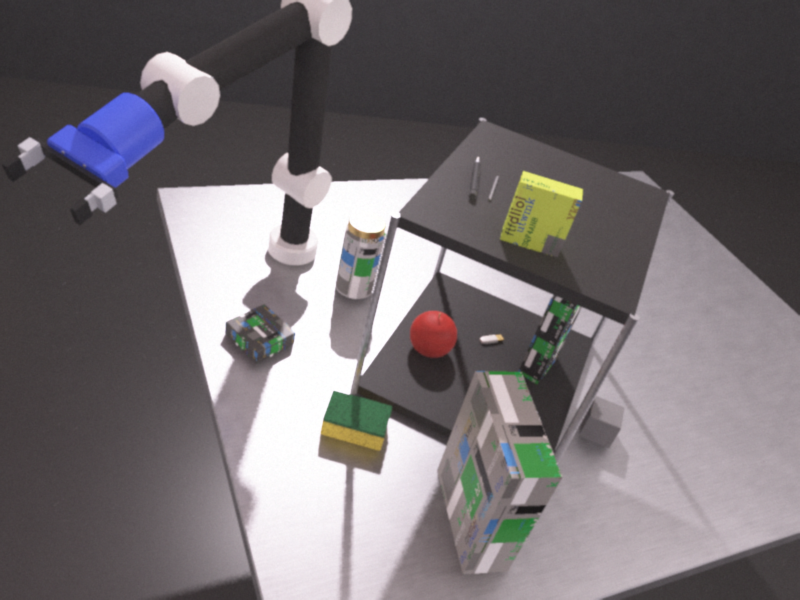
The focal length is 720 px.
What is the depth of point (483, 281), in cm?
138.5
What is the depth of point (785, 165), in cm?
404.4
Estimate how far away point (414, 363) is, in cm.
115.3
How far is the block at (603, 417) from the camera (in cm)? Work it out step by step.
Physical size ≈ 6.7 cm
Endpoints: (594, 442), (610, 402)
Size in pixels = sqrt((610 - 594)^2 + (442 - 402)^2) = 43 px
Depth = focal length * physical size / size in pixels = 720 * 6.7 / 43 = 112.2 cm
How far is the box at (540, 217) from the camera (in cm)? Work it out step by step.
Physical size ≈ 8.9 cm
Endpoints: (530, 248), (553, 180)
Size in pixels = sqrt((553 - 530)^2 + (248 - 180)^2) = 72 px
Depth = focal length * physical size / size in pixels = 720 * 8.9 / 72 = 89.0 cm
